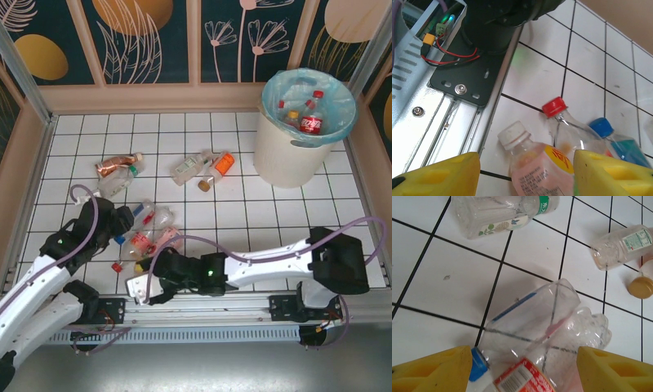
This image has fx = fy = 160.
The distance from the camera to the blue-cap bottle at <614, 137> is 294 millimeters.
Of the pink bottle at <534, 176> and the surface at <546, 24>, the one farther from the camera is the surface at <546, 24>.
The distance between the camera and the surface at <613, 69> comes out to 359 millimeters.
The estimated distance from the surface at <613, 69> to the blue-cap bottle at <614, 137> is 155 millimeters.
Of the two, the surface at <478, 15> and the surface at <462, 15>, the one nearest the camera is the surface at <478, 15>.
